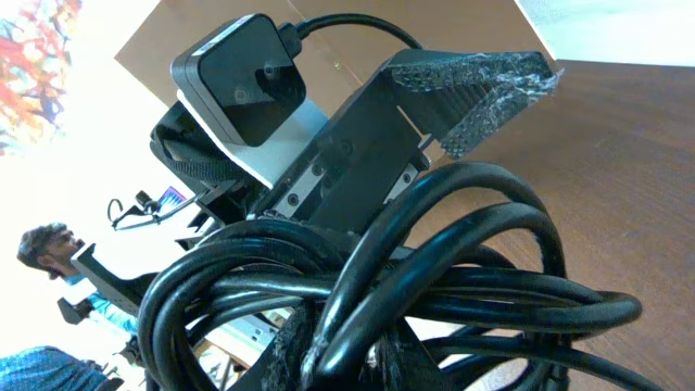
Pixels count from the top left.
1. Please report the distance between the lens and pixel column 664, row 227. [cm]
Approx. 43.6 cm.
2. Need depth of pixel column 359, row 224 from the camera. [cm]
Approx. 18.4 cm.
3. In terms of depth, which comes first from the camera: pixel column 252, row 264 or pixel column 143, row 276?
Pixel column 252, row 264.
